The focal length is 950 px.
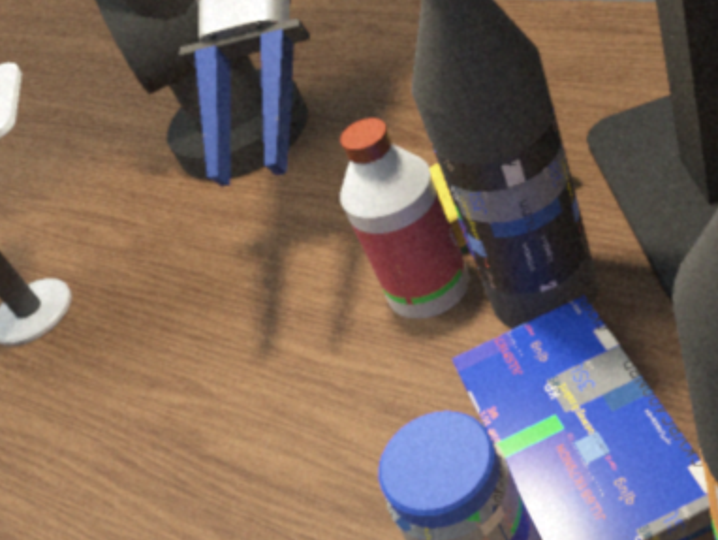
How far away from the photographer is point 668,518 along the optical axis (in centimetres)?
48.5

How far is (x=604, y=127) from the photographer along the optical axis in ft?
2.43

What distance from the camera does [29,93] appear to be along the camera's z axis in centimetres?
116.4

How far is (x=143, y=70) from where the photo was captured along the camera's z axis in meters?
0.81

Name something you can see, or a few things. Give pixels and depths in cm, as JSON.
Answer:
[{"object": "jar", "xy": [465, 520], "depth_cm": 43.4}, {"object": "bottle", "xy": [489, 119], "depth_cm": 51.2}]

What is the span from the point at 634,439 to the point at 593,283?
0.13 metres

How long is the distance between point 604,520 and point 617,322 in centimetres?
15.7

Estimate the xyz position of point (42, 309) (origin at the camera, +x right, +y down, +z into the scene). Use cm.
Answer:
(-26.5, 3.3, 83.0)

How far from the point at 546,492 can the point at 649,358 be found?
0.399ft

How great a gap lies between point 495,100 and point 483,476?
0.656 ft

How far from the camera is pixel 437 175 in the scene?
28.64 inches

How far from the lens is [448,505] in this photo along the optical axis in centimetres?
42.4

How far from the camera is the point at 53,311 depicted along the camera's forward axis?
2.697 feet

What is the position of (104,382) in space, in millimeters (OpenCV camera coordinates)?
(-193, 86, 748)

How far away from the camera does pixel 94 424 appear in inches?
28.33
